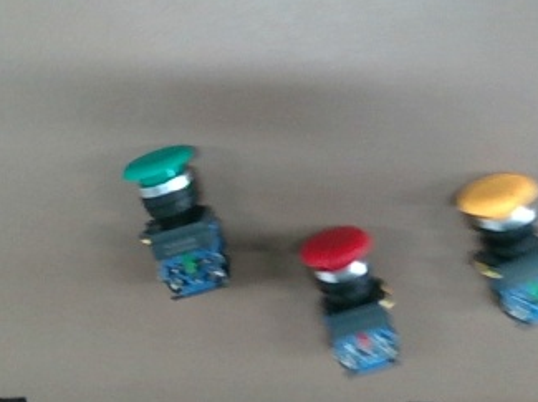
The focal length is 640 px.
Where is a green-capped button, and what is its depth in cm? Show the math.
Pixel: (159, 166)
Endpoints: (124, 178), (193, 155)
Size in the image = sqrt((193 - 124)^2 + (178 - 155)^2) = 73 px
Actual size ≈ 3.9 cm
Depth = focal length * actual size / size in the image = 640 * 3.9 / 73 = 34.2 cm
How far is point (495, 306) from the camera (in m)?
0.379
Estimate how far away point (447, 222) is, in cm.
36.7
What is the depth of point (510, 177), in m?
0.350
